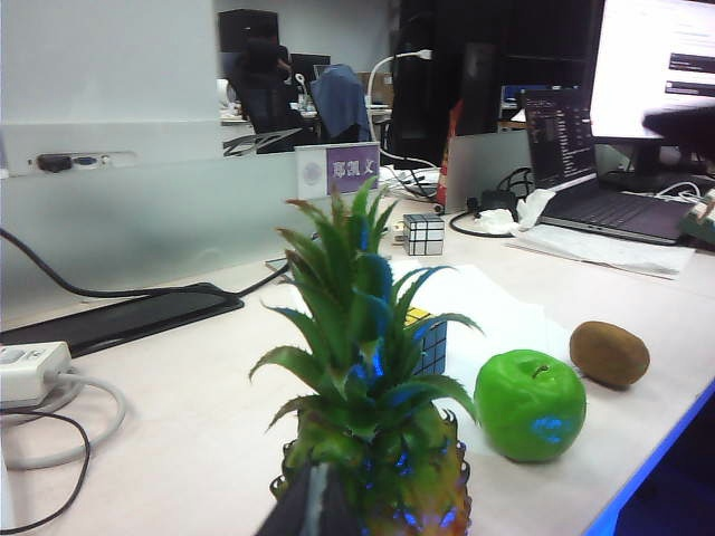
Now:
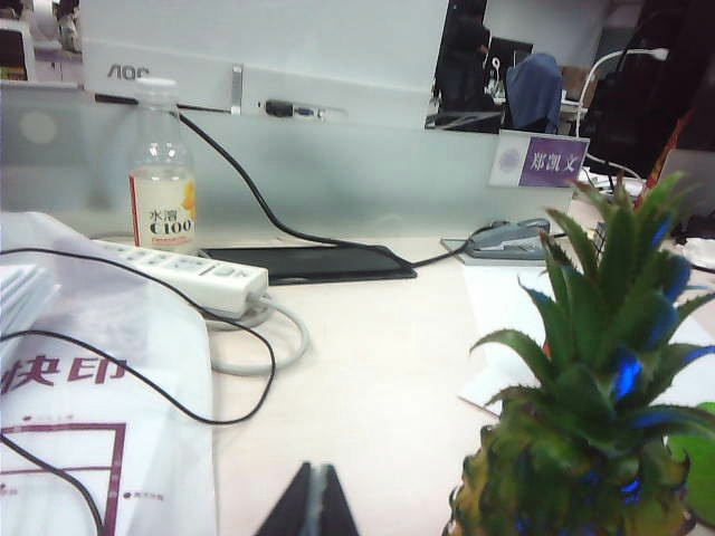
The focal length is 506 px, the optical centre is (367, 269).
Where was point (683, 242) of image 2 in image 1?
[479, 216]
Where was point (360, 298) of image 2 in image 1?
[184, 344]
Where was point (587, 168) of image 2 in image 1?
[391, 166]
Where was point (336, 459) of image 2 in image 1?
[169, 522]
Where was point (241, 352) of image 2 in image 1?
[50, 439]
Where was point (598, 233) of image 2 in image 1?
[406, 224]
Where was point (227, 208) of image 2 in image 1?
[11, 283]
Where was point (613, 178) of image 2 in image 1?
[415, 171]
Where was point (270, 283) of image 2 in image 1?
[77, 354]
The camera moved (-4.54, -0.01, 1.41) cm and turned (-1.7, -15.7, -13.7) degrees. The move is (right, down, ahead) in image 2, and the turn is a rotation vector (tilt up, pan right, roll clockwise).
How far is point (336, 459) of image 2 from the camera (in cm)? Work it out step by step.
Same point in image 1: (169, 522)
Lens distortion: small
Corrected for the turn = (169, 522) rotated by (1.7, 15.7, 13.7) degrees = (271, 452)
Shift in x = 271 - 336 = -65 px
Pixels from centre = 271 - 367 = -96 px
Depth = (focal length × move right - pixels from centre × move ahead) / shift = (506 × (-4.54) - (-96) × 1.41) / (-65) = (-2297.24 - (-135.36)) / (-65) = -2161.88 / (-65) = 33.3 cm
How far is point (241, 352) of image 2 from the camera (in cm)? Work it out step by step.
Same point in image 1: (50, 439)
Lens distortion: small
Corrected for the turn = (50, 439) rotated by (1.7, 15.7, 13.7) degrees = (195, 349)
Shift in x = 195 - 241 = -46 px
Pixels from centre = 195 - 367 = -172 px
Depth = (focal length × move right - pixels from centre × move ahead) / shift = (506 × (-4.54) - (-172) × 1.41) / (-46) = (-2297.24 - (-242.52)) / (-46) = -2054.72 / (-46) = 44.7 cm
